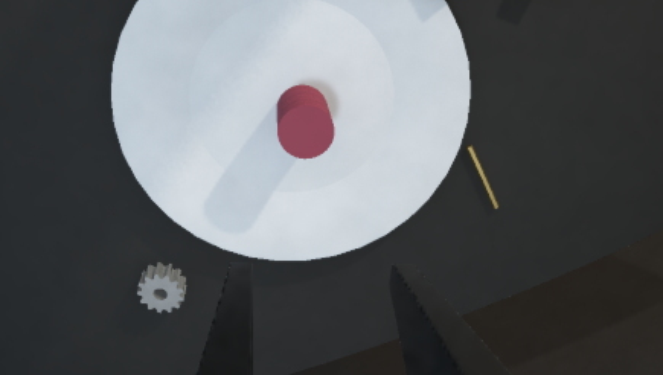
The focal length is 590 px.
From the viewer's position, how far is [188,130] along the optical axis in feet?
1.429

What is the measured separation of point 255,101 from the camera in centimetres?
43.3

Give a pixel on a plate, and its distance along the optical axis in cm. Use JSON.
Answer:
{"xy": [265, 43], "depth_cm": 41.5}

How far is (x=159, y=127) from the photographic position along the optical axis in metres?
0.426

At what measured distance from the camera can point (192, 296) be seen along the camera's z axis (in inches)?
20.07

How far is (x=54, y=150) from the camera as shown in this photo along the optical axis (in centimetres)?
43.6

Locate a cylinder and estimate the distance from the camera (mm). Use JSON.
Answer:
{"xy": [304, 122], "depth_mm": 393}

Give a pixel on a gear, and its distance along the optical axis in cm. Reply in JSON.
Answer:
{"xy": [162, 287], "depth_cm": 48.0}

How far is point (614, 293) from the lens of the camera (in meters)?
0.815
